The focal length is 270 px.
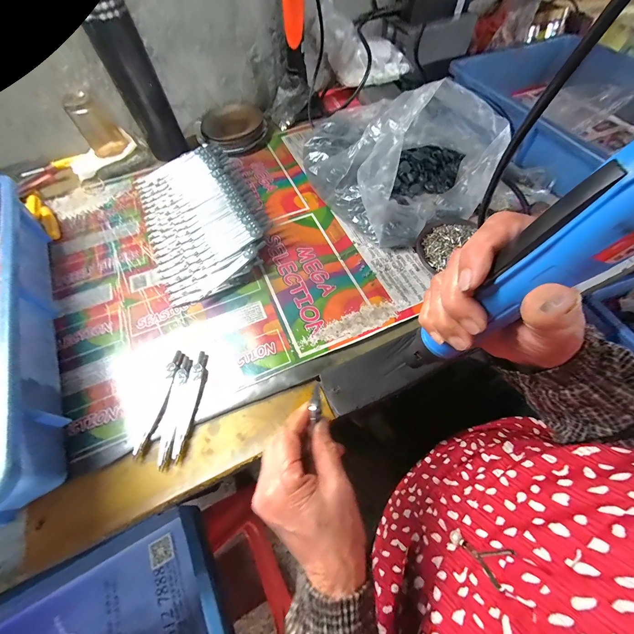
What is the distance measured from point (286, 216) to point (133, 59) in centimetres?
31.9

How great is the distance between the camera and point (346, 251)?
39.3 centimetres

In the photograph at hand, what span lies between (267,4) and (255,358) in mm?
606

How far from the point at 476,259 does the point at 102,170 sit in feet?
2.043

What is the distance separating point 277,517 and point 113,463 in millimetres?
193

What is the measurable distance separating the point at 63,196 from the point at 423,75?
2.500 feet

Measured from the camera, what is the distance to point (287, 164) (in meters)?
0.501

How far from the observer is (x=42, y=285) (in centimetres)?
35.0

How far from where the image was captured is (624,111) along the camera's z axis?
1.598 ft

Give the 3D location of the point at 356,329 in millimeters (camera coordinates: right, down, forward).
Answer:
(47, 15, 328)

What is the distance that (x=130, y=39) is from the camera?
0.394 metres

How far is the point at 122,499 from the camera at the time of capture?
256 mm

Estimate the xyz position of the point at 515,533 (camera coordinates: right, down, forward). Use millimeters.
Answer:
(147, 160, 203)

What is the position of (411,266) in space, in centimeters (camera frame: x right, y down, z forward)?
(12.8, -6.9, 37.4)

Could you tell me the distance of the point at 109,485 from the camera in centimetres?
26.1

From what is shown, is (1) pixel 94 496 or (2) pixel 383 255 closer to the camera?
(1) pixel 94 496

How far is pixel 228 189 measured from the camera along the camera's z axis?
41.6cm

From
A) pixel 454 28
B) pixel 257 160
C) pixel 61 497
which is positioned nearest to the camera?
pixel 61 497

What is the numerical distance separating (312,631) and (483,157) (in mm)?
537

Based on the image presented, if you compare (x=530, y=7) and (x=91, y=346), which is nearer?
(x=91, y=346)

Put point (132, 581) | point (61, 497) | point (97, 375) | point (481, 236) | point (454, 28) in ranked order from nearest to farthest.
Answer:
point (481, 236), point (61, 497), point (97, 375), point (132, 581), point (454, 28)

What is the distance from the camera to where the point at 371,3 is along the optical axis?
0.530 m
